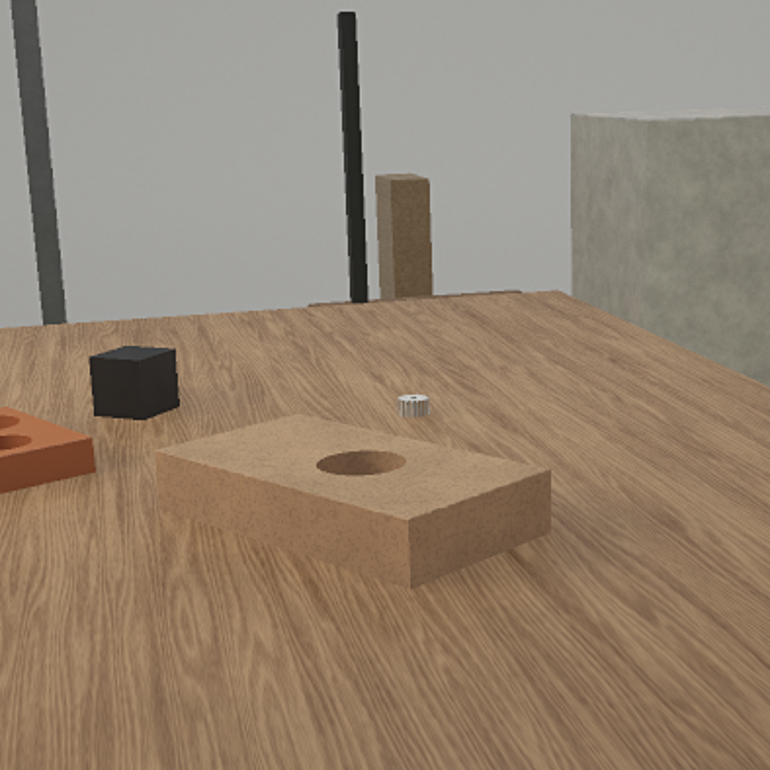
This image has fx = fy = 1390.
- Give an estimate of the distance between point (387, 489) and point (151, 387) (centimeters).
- 38.7 centimetres
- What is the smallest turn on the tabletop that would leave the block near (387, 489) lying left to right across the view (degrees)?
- 46°
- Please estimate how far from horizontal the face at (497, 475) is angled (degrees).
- 1°
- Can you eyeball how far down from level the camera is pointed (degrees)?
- 13°
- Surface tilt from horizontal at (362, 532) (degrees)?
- 90°
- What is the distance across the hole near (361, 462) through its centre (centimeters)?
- 5.2 centimetres
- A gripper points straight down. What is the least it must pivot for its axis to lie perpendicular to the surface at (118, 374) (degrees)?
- 90°
